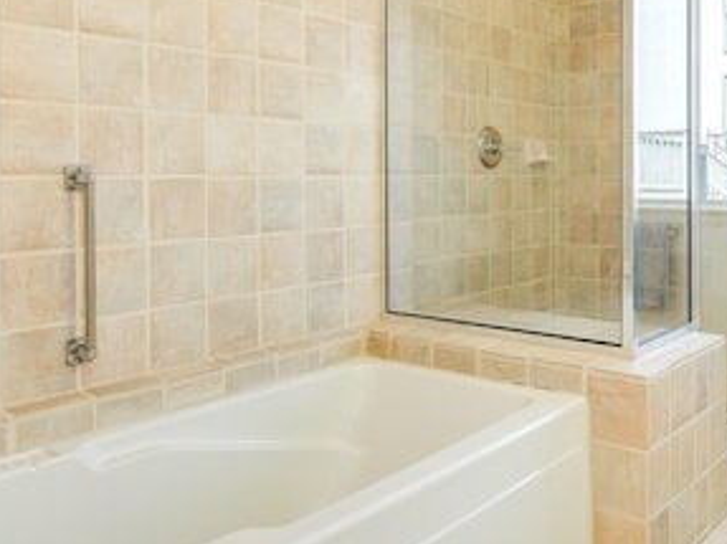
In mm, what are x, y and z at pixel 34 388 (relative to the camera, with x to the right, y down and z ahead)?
(-725, 248, 1824)

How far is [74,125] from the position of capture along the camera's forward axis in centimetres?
180

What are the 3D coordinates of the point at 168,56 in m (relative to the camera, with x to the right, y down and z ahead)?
(-0.49, -0.56, 1.93)

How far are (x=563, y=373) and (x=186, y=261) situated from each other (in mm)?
1042

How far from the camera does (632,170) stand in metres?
2.02

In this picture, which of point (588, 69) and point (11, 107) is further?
point (588, 69)

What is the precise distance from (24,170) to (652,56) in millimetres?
1670

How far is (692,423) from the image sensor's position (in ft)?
6.66

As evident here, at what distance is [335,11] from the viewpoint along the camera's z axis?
7.56 ft

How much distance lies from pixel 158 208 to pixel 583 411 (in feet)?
3.96

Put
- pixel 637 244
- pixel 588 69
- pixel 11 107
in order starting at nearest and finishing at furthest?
1. pixel 11 107
2. pixel 637 244
3. pixel 588 69

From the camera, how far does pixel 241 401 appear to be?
6.65ft

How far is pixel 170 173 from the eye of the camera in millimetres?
1977

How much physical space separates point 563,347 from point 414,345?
1.60 feet

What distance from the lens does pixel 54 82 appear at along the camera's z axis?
1.76 meters

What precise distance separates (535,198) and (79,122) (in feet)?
5.31

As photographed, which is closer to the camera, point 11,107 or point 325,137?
point 11,107

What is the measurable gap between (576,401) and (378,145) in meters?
1.11

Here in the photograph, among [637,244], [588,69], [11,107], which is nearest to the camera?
[11,107]

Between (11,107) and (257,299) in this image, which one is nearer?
(11,107)

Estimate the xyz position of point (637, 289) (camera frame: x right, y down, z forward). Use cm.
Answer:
(77, 5, 201)

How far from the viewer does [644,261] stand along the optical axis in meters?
2.05

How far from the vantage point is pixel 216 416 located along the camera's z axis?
1971mm
